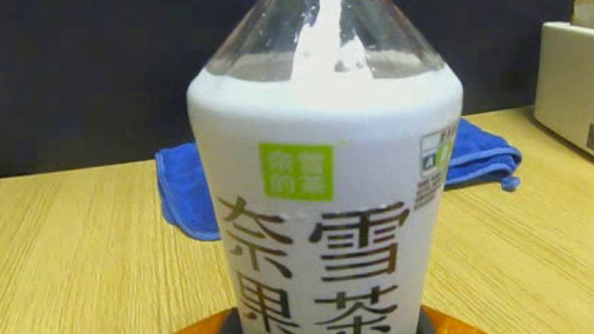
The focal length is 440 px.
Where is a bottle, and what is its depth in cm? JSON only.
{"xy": [327, 97], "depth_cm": 8.0}
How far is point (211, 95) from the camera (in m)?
0.087
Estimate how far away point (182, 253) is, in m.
0.331
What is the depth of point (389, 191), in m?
0.089
